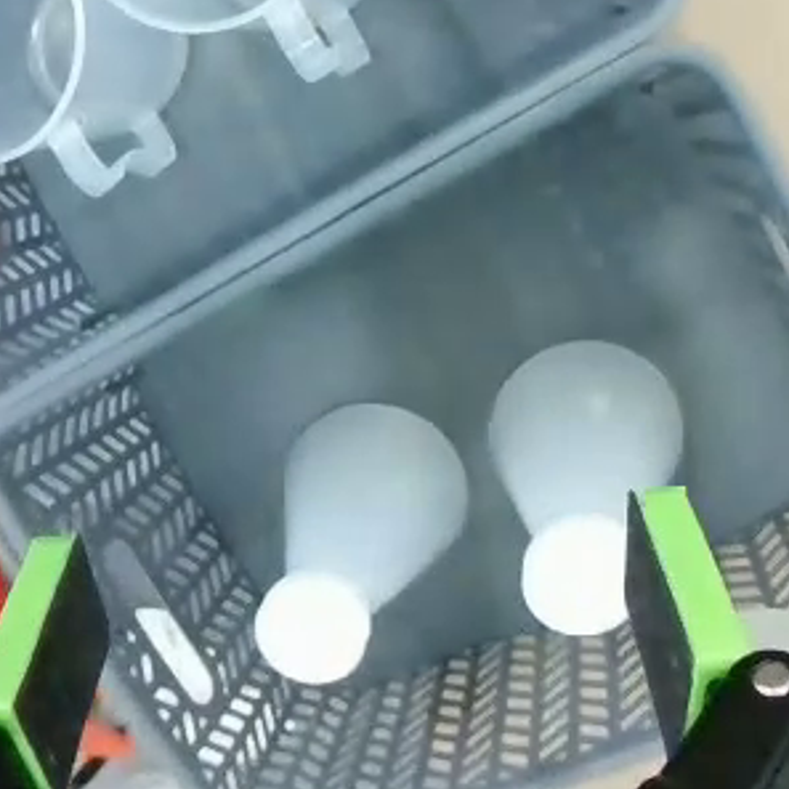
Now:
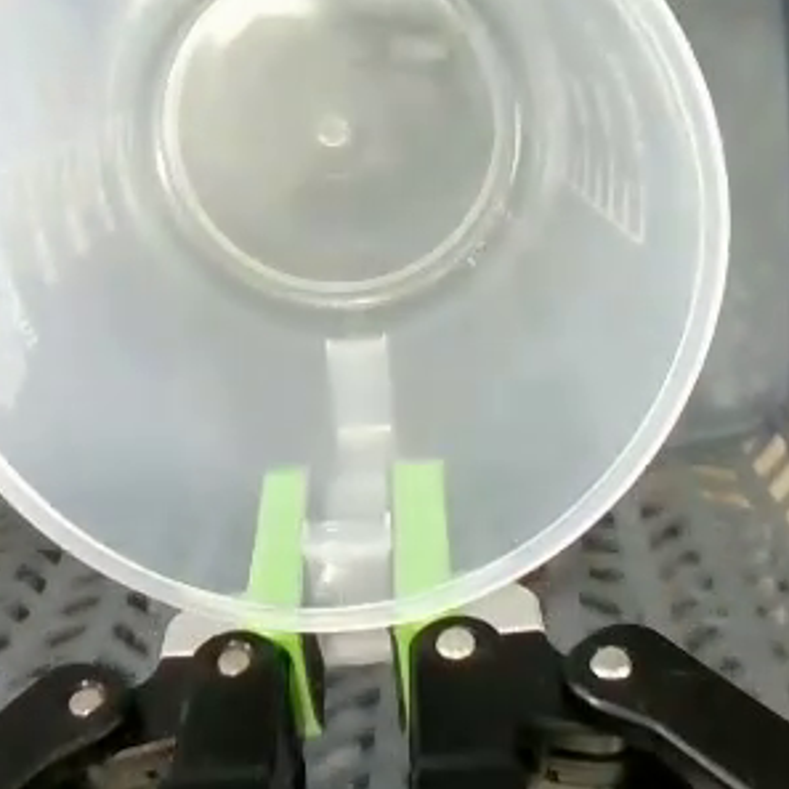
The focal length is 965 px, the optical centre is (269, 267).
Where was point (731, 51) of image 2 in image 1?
out of view
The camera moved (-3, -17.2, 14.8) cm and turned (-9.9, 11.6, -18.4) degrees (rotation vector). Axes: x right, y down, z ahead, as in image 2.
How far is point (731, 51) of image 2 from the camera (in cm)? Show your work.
In image 1: out of view, so can't triangulate
Depth: about 20.7 cm
